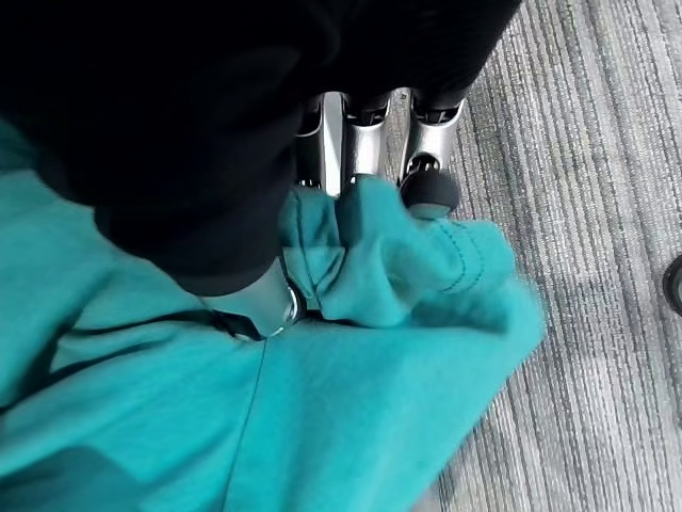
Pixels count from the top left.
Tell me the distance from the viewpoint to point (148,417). 0.088 meters
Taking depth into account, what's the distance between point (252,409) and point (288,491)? 0.024 meters
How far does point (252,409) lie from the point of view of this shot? 0.095 meters
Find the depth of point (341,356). 0.098 meters
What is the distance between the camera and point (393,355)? 0.097 meters
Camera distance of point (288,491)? 0.092 meters
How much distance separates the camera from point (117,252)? 0.097 meters
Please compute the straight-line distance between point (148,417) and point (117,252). 0.046 meters
